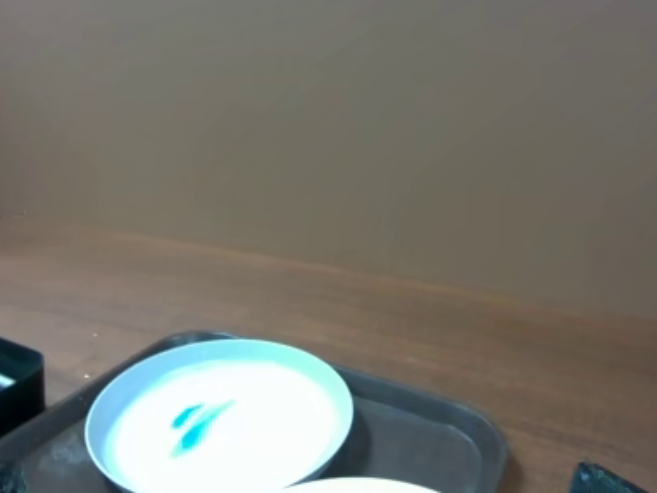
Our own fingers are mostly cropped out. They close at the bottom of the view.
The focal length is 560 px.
Query: Could you work out how far sideways the hand must move to line up with the pale blue plate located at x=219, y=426?
1) left 58 millimeters 2) right 58 millimeters
Result: 1)
Query: Looking at this photo, what's the depth of the pale blue plate?
1) 2378 millimeters 2) 734 millimeters 3) 1321 millimeters 4) 407 millimeters
Result: 4)
